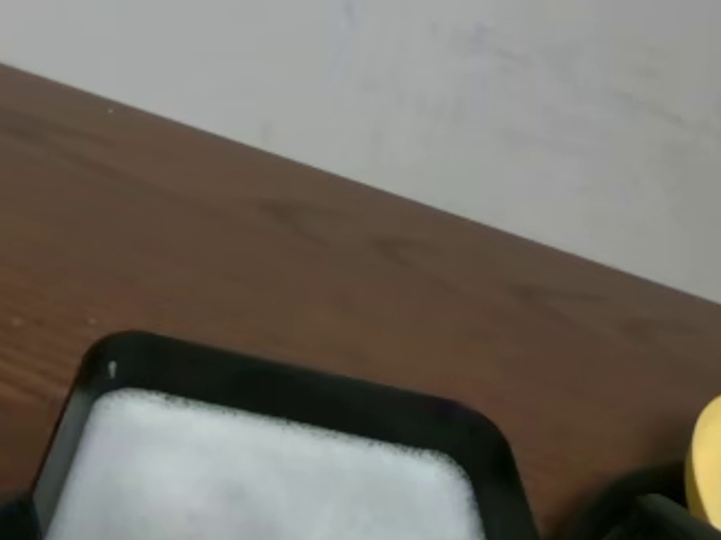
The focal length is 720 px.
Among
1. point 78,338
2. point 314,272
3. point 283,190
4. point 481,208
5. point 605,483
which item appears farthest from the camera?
point 481,208

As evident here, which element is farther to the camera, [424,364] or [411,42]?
[411,42]

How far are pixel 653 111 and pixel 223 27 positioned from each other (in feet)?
1.136

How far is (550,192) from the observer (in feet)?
2.015

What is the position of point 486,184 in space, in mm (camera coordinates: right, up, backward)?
(105, 73, -612)

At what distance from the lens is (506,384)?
1.423ft

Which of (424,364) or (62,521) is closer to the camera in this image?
(62,521)

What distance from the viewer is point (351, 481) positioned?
0.306 meters

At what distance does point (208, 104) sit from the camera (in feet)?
1.921

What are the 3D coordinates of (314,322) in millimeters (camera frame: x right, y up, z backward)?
(-28, -31, -418)

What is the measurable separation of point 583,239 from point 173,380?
0.432m

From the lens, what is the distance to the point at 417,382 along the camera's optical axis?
0.405m

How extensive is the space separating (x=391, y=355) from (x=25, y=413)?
20.1 cm

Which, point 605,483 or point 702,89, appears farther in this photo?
point 702,89

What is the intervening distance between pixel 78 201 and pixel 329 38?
0.774 ft

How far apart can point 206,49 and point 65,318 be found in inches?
11.61

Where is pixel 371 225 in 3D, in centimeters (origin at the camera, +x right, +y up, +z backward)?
(0.8, 3.4, -55.0)

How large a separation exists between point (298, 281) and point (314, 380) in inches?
5.62

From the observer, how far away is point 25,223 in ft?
1.317

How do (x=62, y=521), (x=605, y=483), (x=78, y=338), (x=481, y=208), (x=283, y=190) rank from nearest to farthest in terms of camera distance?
(x=62, y=521) < (x=78, y=338) < (x=605, y=483) < (x=283, y=190) < (x=481, y=208)

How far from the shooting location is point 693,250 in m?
0.635

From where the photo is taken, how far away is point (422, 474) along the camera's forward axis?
32.2cm

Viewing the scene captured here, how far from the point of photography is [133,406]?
29.8 cm
